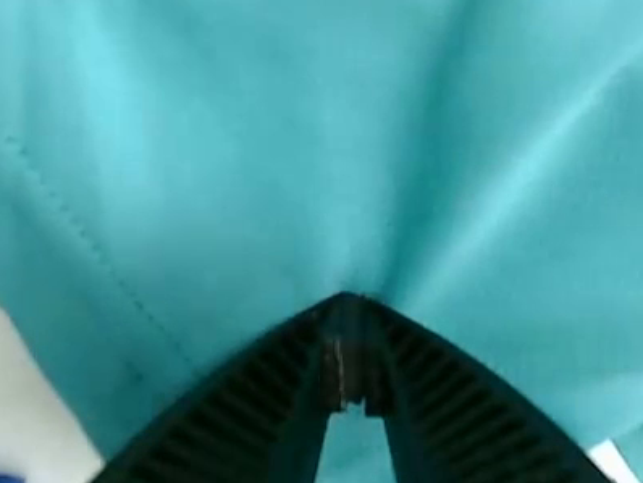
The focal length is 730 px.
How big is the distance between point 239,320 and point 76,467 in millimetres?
39

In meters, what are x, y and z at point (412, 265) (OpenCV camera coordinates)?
(0.016, 0.004, 0.125)

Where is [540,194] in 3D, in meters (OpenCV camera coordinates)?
(0.038, -0.008, 0.122)

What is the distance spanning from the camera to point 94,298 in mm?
126

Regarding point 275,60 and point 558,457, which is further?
point 275,60

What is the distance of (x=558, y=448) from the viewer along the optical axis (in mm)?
90

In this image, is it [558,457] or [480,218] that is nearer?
[558,457]

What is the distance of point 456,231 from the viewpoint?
12.1 cm

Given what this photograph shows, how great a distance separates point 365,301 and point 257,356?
0.073 feet

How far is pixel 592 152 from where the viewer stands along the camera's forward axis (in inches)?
4.74

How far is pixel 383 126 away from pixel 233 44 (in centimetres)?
2.7

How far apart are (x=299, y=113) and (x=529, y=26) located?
39mm

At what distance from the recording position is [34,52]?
11.3 centimetres

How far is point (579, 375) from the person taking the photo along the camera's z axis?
0.133 m

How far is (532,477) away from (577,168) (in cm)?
5.7

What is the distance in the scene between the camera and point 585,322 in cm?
13.0

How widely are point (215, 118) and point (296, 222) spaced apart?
0.071 feet

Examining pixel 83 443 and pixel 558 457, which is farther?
pixel 83 443

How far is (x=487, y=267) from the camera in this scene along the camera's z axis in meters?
0.126

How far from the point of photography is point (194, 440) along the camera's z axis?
96 mm

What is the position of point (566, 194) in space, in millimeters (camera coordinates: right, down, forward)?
(42, -8, 123)
